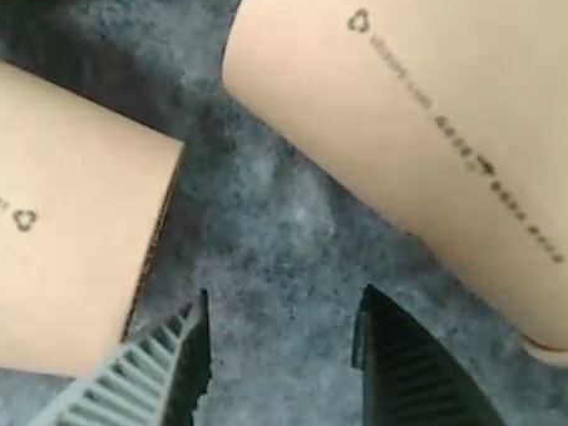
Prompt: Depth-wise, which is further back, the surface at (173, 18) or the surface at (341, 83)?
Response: surface at (173, 18)

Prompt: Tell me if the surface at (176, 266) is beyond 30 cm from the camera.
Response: Nope

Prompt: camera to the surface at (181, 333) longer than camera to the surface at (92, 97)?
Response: Nope

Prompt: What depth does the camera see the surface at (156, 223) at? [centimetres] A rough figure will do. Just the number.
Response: 10

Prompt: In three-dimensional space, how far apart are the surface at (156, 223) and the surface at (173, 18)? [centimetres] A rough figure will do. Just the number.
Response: 8

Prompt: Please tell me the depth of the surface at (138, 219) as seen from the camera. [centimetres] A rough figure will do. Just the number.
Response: 10

